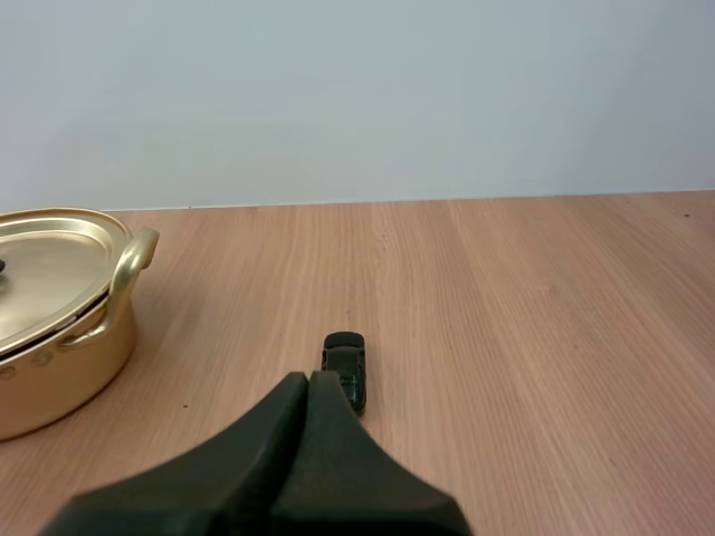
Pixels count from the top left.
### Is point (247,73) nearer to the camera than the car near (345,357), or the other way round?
car near (345,357)

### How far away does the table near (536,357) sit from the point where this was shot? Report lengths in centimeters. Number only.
28.9

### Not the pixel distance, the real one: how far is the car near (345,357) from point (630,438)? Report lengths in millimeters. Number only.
167

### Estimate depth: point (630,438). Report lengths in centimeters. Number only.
23.9

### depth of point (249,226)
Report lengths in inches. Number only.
17.6

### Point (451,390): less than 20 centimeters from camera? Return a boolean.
false

